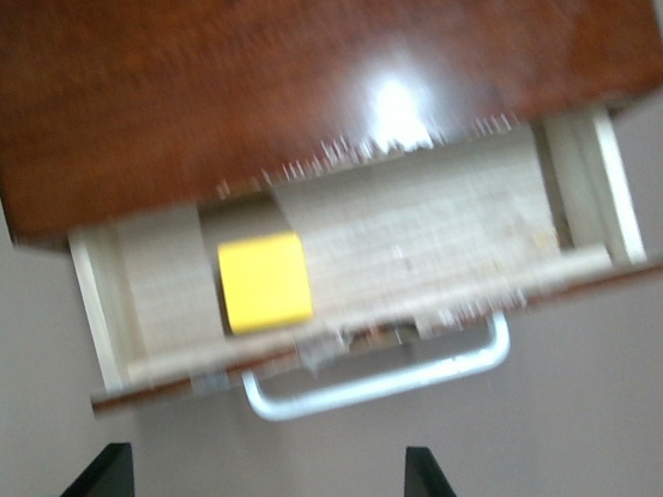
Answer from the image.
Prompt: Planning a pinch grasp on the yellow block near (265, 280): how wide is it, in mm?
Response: 61 mm

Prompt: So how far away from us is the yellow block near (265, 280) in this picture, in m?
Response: 0.330 m

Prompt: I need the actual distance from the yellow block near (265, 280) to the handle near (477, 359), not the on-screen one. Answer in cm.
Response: 21.2 cm

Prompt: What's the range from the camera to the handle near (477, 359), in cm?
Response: 41.4 cm

